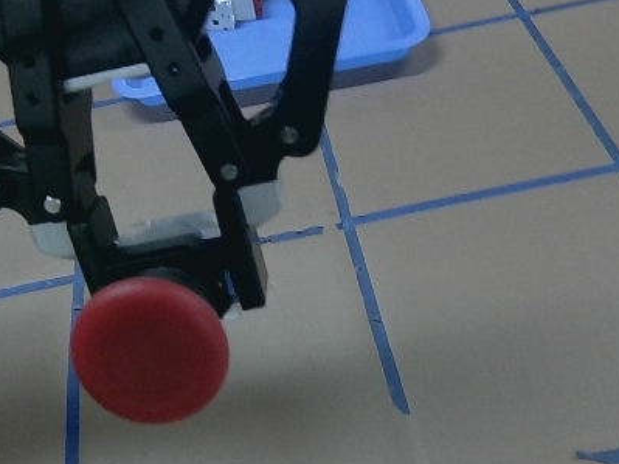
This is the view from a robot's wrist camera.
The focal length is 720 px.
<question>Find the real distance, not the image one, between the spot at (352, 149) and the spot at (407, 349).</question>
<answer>22.3 centimeters</answer>
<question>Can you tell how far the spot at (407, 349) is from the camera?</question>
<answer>53.1 centimeters</answer>
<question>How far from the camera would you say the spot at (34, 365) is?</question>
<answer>56.2 centimeters</answer>
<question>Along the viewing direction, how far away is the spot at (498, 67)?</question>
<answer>72.9 centimeters</answer>
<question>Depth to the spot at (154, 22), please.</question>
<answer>18.2 centimeters</answer>
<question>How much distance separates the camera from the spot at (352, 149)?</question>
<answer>67.9 centimeters</answer>
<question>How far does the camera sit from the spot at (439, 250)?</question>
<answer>58.7 centimeters</answer>
